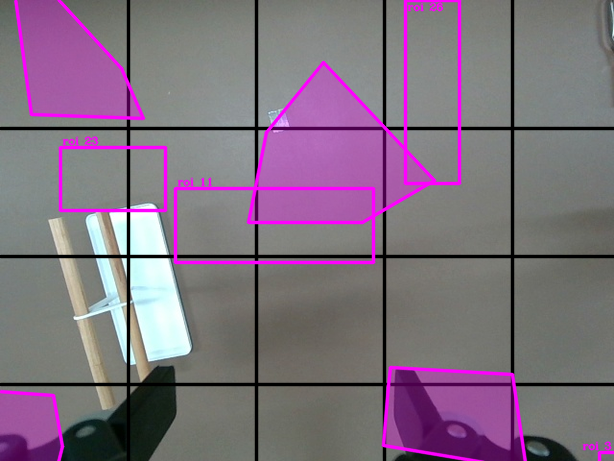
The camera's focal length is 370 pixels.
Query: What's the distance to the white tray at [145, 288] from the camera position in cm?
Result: 56.9 cm.
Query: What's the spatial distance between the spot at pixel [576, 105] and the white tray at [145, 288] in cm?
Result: 71.1 cm.
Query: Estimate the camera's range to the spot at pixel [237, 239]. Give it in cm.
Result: 56.9 cm.
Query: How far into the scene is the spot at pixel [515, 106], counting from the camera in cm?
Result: 55.4 cm.
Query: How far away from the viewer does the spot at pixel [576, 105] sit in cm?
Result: 55.5 cm.
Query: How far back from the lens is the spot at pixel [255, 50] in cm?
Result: 53.5 cm.
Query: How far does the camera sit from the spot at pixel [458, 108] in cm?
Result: 55.2 cm.
